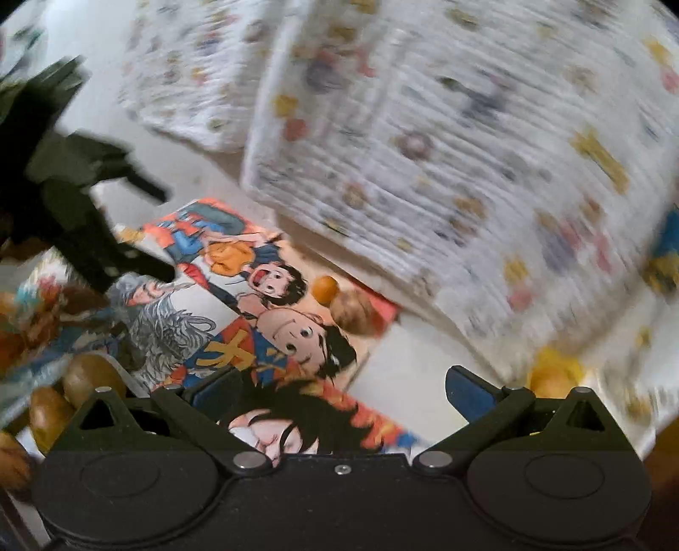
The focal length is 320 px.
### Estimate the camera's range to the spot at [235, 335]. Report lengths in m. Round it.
It's about 0.32m away.

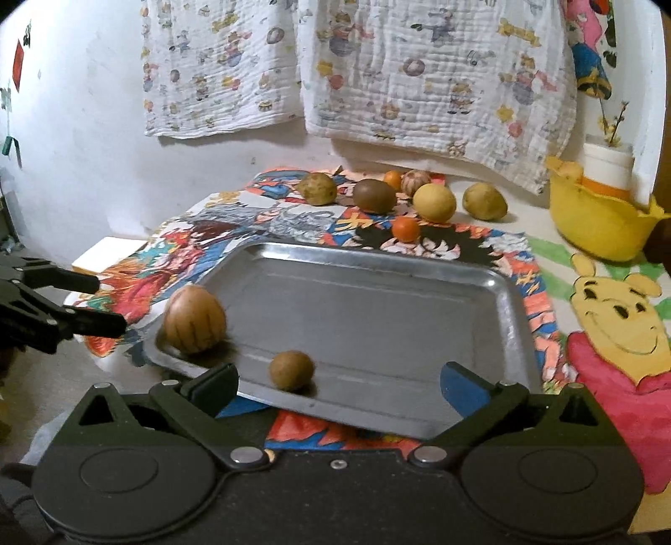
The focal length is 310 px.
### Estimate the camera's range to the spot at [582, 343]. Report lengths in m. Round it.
It's about 0.22m away.

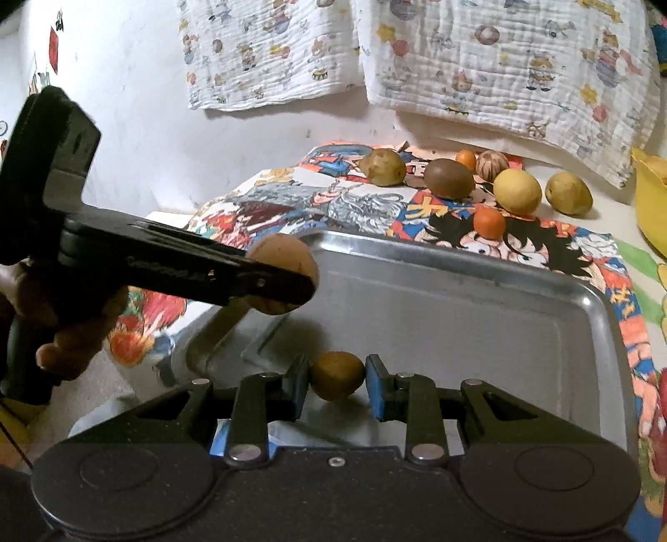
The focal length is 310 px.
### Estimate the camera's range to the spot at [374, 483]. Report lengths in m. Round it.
It's about 0.05m away.

